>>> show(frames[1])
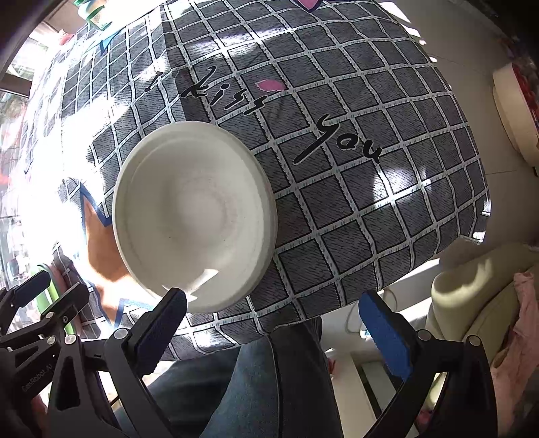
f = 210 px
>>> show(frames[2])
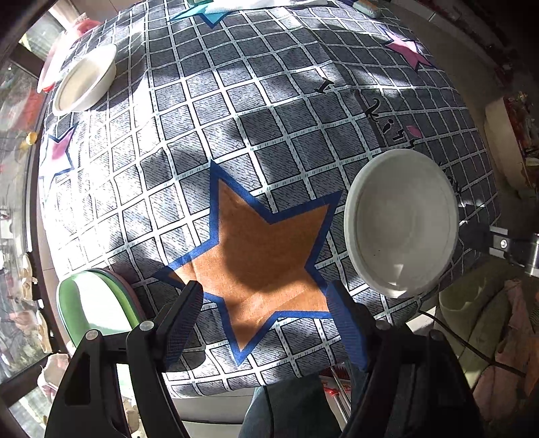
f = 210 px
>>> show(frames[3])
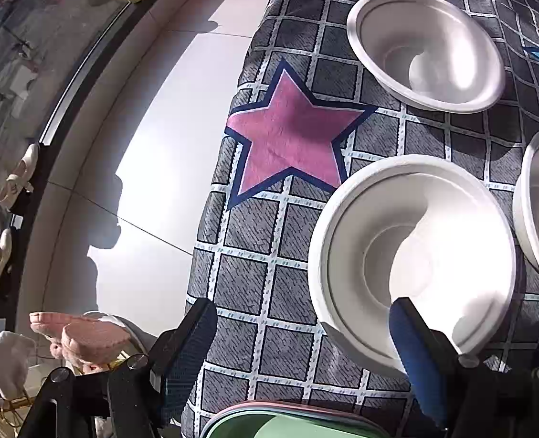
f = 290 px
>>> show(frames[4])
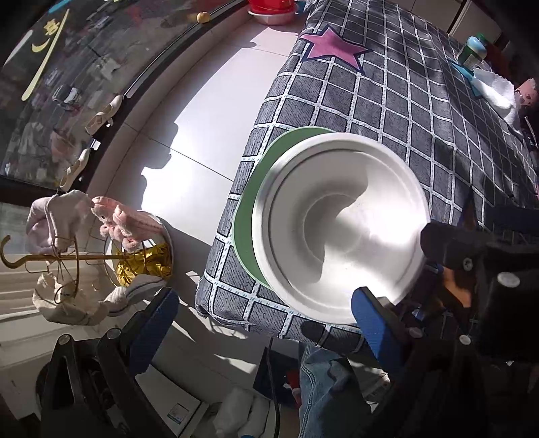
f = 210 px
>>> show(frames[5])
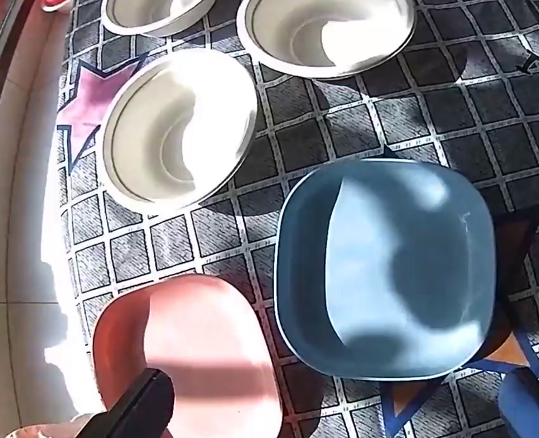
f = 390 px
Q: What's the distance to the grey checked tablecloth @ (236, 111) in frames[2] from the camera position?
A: ~175 mm
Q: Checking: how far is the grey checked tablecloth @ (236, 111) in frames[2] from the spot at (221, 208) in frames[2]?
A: ~93 mm
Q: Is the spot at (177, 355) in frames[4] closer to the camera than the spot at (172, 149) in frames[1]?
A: Nope
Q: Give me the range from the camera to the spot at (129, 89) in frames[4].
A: ~600 mm
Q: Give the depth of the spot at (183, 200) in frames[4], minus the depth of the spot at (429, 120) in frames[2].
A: 492 mm
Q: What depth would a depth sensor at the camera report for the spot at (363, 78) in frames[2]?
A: ~191 mm
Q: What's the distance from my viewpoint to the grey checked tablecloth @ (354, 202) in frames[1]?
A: ~169 mm
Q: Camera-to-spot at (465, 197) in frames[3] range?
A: ~153 mm
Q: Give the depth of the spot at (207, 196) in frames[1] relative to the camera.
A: ~160 mm
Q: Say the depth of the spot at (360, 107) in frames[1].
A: ~160 mm
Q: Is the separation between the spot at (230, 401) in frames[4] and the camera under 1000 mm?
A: Yep
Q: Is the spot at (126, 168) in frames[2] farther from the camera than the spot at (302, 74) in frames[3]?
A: Nope
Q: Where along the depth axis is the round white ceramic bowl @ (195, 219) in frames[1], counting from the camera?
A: ~165 mm
